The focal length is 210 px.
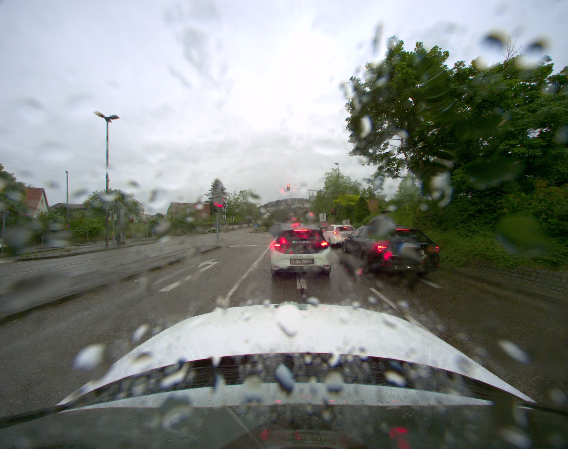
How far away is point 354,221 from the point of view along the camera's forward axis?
2656cm

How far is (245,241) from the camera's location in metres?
18.2

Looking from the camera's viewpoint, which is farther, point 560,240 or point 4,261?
point 4,261

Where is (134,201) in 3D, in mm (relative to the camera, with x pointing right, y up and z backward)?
(-49910, 7105, -69284)

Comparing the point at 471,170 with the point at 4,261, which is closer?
the point at 471,170

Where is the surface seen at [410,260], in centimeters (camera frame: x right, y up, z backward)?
(315, -95, -543)

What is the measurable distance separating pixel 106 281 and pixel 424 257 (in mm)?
8146

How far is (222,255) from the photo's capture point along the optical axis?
10.6 meters

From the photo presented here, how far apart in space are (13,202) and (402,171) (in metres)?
43.3

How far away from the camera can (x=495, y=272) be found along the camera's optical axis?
5.85m

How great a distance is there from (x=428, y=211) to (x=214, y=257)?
10.7 metres

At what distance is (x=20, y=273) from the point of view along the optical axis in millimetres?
7728

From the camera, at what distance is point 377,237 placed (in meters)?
5.81

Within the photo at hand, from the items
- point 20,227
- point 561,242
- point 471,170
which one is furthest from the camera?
point 20,227

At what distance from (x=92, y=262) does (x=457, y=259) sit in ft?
48.2

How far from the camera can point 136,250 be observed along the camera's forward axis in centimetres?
1414

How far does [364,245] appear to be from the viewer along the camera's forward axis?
6.18m

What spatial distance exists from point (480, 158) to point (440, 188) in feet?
9.58

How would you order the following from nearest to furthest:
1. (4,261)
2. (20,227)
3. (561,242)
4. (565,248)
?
1. (565,248)
2. (561,242)
3. (4,261)
4. (20,227)

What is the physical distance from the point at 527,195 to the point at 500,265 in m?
3.30

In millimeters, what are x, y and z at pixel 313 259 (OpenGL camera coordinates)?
(703, -973, -5830)

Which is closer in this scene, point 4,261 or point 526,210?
point 526,210

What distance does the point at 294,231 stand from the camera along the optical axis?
19.5 ft
